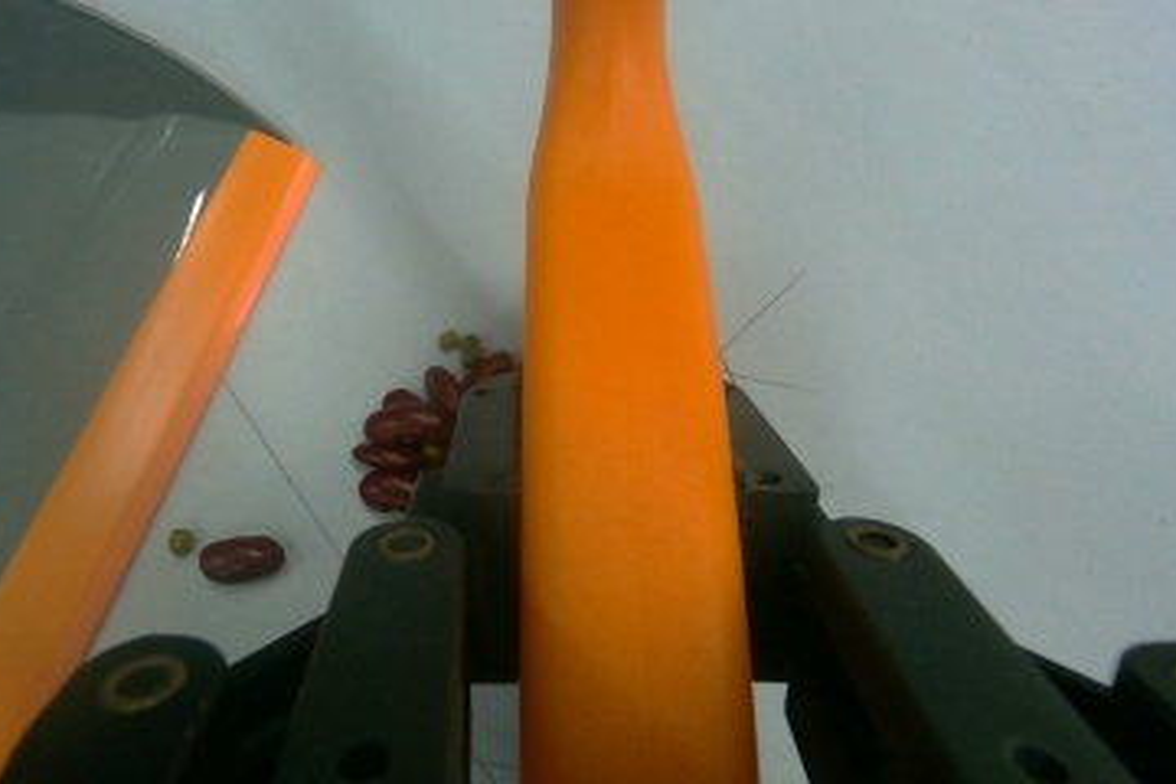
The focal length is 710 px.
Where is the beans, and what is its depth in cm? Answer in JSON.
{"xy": [413, 432], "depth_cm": 13.9}
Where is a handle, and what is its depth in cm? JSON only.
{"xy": [628, 328], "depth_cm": 8.2}
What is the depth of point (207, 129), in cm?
16.9
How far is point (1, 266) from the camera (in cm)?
15.4
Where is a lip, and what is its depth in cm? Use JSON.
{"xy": [119, 442], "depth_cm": 13.4}
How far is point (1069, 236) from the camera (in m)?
0.173
